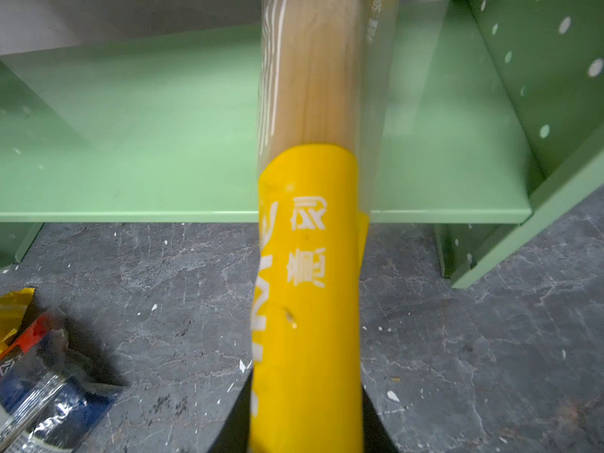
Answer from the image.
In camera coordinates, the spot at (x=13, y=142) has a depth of 20.7 centimetres.
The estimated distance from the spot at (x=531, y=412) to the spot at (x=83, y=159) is 36.4 centimetres.
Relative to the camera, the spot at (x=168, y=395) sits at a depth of 22.1 centimetres.
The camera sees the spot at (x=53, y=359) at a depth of 21.2 centimetres.
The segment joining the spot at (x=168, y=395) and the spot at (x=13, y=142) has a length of 23.3 centimetres.
